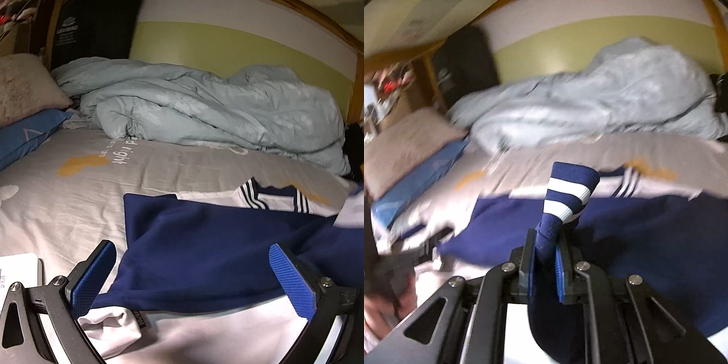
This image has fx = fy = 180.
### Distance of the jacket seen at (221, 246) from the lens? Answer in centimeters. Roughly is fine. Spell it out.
Twenty-four centimetres.

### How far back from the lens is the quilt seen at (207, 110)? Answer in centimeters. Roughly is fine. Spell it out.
Fifty-three centimetres.

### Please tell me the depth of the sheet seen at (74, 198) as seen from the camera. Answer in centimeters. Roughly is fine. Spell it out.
Thirty centimetres.

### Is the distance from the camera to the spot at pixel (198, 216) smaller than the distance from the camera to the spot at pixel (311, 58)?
Yes.

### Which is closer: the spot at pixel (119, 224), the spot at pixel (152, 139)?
The spot at pixel (119, 224).

